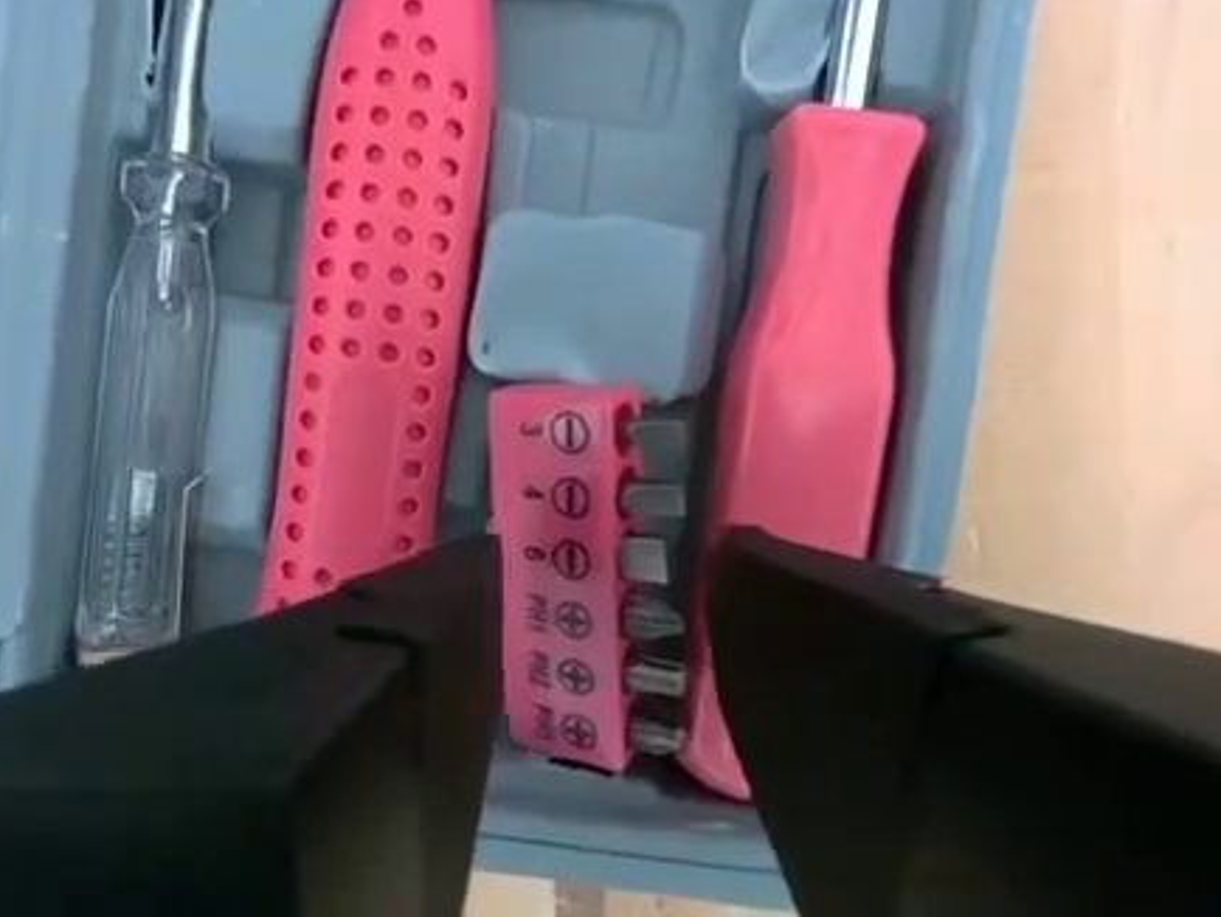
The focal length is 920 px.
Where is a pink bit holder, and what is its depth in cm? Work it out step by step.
Position in the image: (589, 566)
Endpoints: (555, 756), (564, 382)
Span in pixels = sqrt((564 - 555)^2 + (756 - 382)^2) = 374 px
Actual span: about 4.4 cm
Depth = focal length * actual span / span in pixels = 920 * 4.4 / 374 = 10.8 cm
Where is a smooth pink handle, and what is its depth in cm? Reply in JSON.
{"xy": [814, 327], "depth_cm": 10.6}
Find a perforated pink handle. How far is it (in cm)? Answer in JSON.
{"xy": [375, 240], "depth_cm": 10.9}
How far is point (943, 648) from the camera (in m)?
0.062
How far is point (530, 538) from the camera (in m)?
0.107
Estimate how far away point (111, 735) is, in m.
0.043
